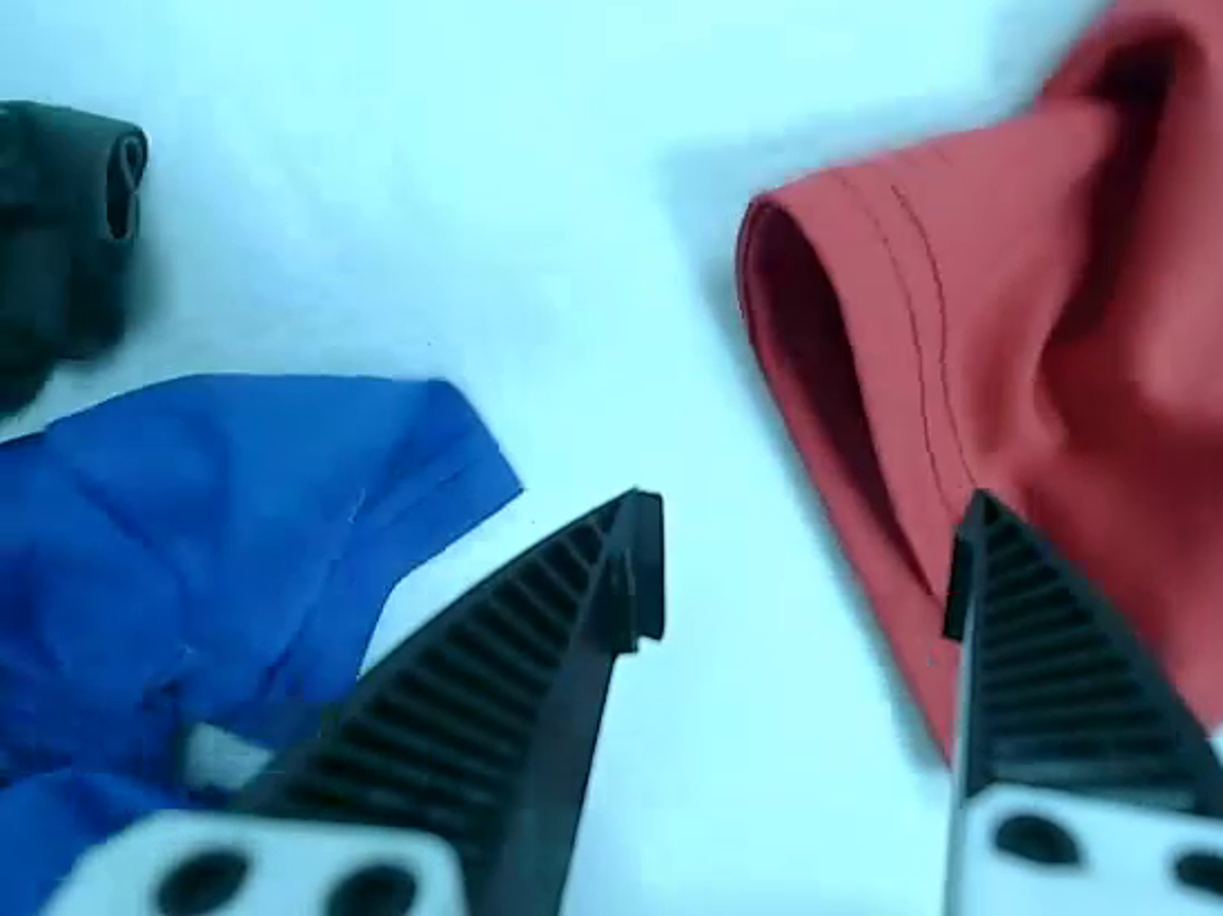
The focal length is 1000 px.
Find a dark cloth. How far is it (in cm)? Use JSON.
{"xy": [72, 168], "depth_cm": 18.9}
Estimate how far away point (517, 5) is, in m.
0.196
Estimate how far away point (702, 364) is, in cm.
21.0
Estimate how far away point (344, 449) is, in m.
0.196
